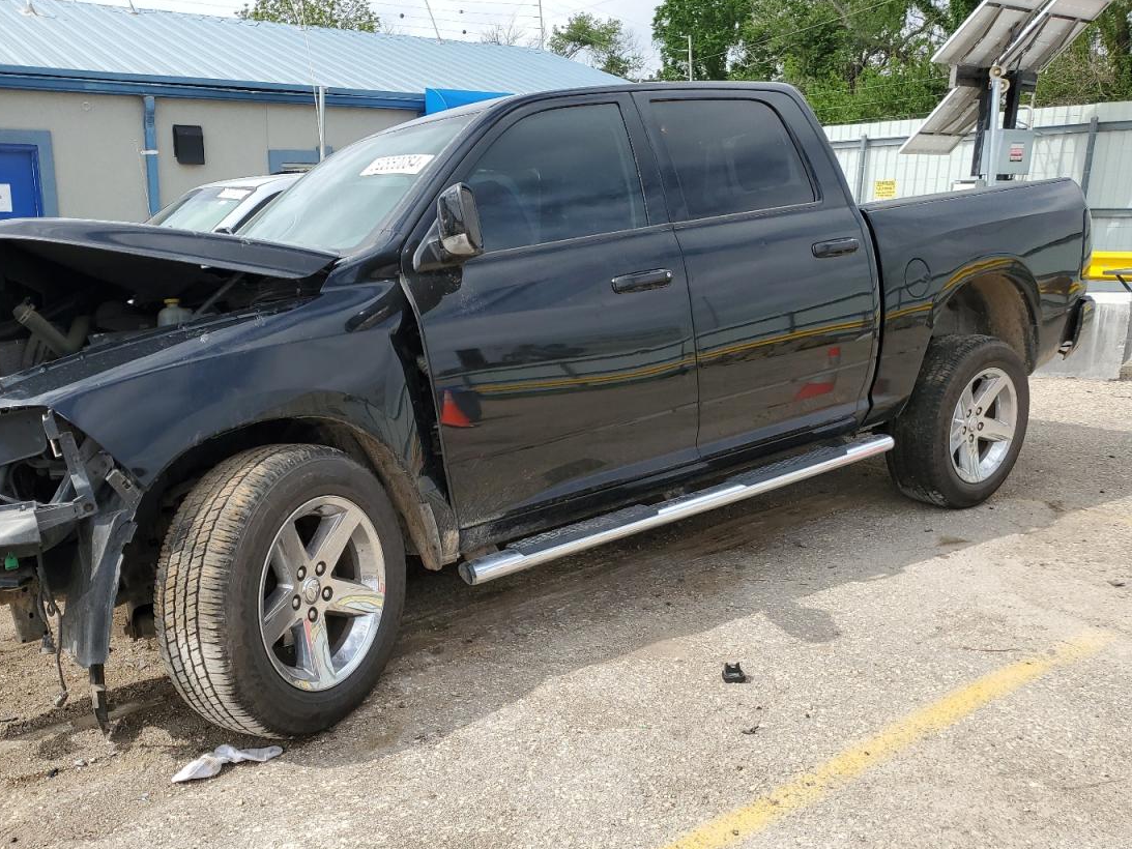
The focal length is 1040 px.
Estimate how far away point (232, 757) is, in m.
3.22
